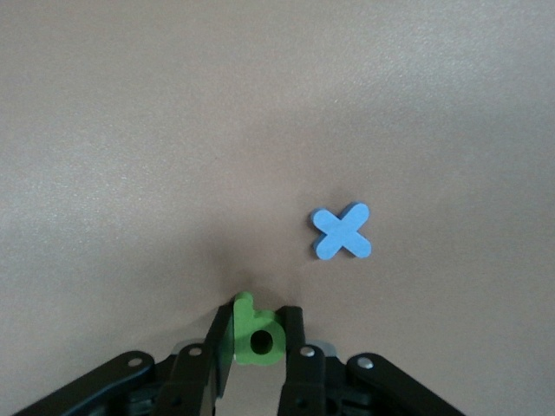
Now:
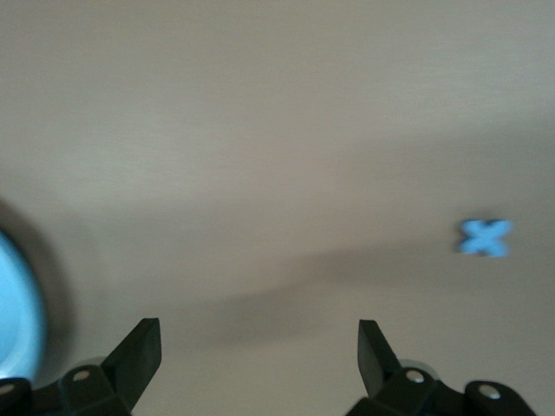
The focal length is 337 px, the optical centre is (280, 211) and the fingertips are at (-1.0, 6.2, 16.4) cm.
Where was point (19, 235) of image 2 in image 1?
out of view
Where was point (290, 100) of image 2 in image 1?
out of view
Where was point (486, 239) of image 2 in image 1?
[344, 233]
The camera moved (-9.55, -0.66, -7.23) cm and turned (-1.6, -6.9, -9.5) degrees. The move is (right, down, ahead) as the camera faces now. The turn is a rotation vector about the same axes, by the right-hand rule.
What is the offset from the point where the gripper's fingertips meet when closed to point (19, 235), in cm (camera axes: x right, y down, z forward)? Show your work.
Match in image 1: out of view, so can't triangulate
Depth ≈ 25.9 cm
Right of the camera ≈ -20.3 cm
Down from the camera ≈ 1.8 cm
From the fingertips = (right, down, depth) − fingertips = (-20.3, 1.8, 25.9) − (-1.0, 6.2, 16.4) = (-19.3, -4.4, 9.5) cm
Between the fingers? no
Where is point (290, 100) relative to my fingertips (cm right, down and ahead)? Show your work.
Match in image 1: out of view, so can't triangulate
Depth ≈ 22.0 cm
Right of the camera = (x − centre x) × depth / focal length = (290 − 280) × 22.0 / 337 = 0.7 cm
Down from the camera = (y − centre y) × depth / focal length = (100 − 211) × 22.0 / 337 = -7.2 cm
From the fingertips = (right, down, depth) − fingertips = (0.7, -7.2, 22.0) − (-1.0, 6.2, 16.4) = (1.7, -13.4, 5.6) cm
Between the fingers? no
